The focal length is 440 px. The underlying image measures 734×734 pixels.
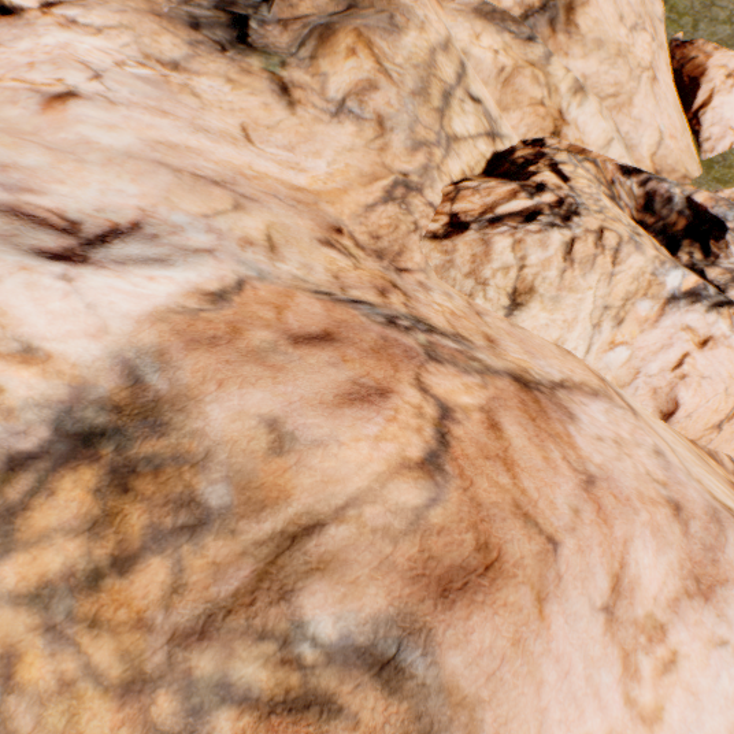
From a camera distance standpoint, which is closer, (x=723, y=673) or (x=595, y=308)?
(x=723, y=673)

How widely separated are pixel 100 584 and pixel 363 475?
1196 mm

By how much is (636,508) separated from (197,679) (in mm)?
2421

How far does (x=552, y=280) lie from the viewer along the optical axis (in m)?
5.06

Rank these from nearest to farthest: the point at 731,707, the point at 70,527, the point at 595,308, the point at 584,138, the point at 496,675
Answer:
1. the point at 496,675
2. the point at 70,527
3. the point at 731,707
4. the point at 595,308
5. the point at 584,138

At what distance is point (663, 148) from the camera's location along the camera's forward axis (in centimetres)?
1070

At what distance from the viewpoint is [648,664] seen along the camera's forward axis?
2.10 metres

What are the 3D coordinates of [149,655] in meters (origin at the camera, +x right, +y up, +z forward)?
(-0.85, -1.14, 1.74)

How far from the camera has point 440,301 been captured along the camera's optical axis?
455cm

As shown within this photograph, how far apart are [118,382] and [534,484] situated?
2311mm

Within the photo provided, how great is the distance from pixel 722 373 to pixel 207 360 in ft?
19.2

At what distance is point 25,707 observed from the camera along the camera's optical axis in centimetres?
169

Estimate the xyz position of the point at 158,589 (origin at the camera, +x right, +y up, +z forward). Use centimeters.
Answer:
(-87, -94, 186)

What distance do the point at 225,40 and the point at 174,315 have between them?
6163 millimetres

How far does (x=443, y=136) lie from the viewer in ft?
22.4

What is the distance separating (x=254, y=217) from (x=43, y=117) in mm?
2058

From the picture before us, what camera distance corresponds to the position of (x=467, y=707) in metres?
1.60

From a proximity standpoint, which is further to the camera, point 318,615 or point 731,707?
point 731,707

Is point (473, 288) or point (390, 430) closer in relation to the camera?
point (390, 430)

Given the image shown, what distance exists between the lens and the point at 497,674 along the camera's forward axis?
1643 millimetres

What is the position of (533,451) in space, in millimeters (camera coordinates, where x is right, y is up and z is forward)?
(1028, -520, 2608)

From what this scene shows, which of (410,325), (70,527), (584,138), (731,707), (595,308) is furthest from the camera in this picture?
(584,138)

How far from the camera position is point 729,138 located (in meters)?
11.4
